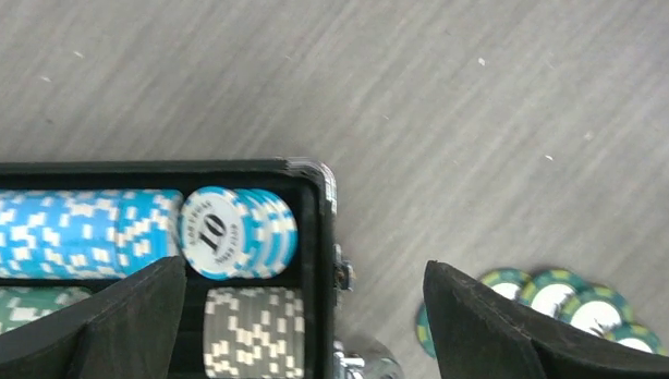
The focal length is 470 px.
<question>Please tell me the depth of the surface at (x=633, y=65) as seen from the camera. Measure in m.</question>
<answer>The camera is 0.238 meters from the surface at (x=633, y=65).</answer>
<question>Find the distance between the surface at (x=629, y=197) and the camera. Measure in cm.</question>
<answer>I'd estimate 23.9 centimeters.</answer>
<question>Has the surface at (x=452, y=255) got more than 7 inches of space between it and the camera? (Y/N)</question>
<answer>Y</answer>
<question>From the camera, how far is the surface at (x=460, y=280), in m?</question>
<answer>The surface at (x=460, y=280) sits about 0.120 meters away.</answer>
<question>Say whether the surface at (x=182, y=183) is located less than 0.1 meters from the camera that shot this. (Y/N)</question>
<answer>N</answer>
